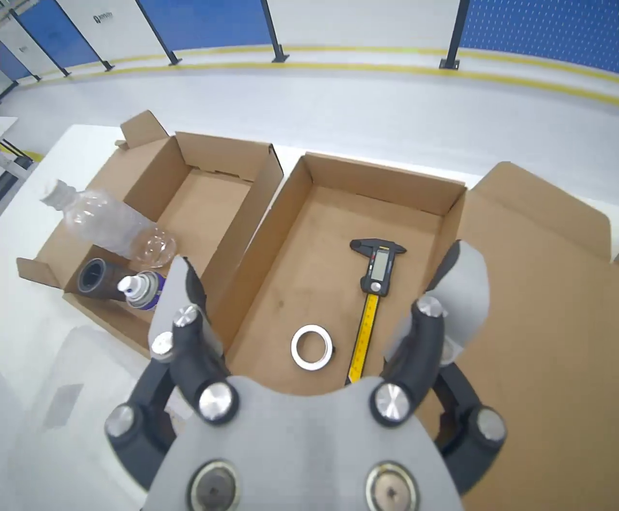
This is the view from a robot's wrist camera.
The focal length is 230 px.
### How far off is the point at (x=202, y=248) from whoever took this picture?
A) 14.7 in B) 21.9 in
A)

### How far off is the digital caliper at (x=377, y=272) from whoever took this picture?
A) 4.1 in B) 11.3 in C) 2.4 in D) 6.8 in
B)

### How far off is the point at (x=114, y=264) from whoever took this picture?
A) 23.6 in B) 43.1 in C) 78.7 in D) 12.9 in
D)

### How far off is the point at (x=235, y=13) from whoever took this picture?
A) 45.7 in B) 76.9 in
B)

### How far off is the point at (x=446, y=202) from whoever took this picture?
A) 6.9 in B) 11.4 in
B)

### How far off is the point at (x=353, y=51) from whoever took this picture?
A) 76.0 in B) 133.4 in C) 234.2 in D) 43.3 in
A)

